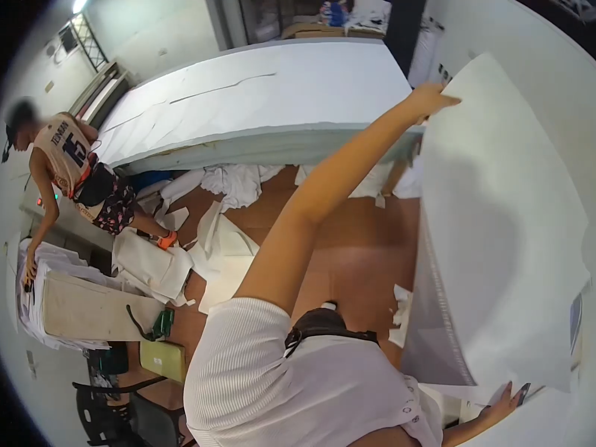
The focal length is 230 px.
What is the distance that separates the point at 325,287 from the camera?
1406 mm

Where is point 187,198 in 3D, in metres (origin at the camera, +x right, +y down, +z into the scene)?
(-0.958, -0.220, 1.794)

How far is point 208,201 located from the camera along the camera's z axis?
171.3cm

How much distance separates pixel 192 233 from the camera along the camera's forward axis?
164.8 cm

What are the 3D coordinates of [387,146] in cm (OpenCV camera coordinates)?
(12.3, -10.9, 29.1)

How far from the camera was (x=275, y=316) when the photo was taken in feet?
0.630

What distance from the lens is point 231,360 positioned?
144mm

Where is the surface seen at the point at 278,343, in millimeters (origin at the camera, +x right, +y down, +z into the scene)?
(-20, 106, 183)

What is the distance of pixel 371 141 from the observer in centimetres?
28.7

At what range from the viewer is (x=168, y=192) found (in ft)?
5.860

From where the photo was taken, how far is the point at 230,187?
5.540ft

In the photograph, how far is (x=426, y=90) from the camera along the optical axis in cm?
26.7
